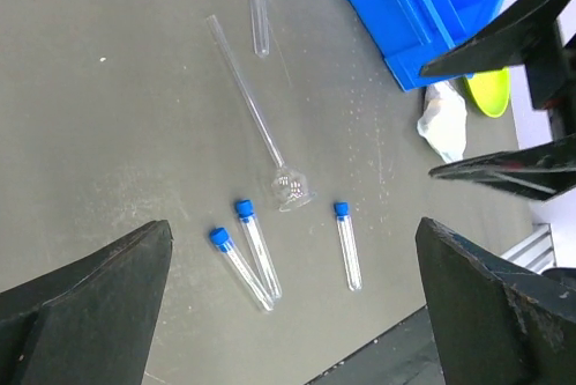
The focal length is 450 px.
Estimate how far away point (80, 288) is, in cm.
8.9
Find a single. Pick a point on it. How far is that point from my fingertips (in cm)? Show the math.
Where the fingertips would meet: at (291, 231), depth ≈ 14.9 cm
Single: at (345, 244), depth ≈ 44.5 cm
Ahead = object depth - fingertip depth = 44.5 - 14.9 = 29.6 cm
Right of the fingertips ≈ 5.5 cm
Down from the fingertips ≈ 5.1 cm
Total distance = sqrt(ahead^2 + right^2 + down^2) = sqrt(29.6^2 + 5.5^2 + 5.1^2) = 30.5 cm
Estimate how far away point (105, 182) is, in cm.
29.6
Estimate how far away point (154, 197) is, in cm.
31.8
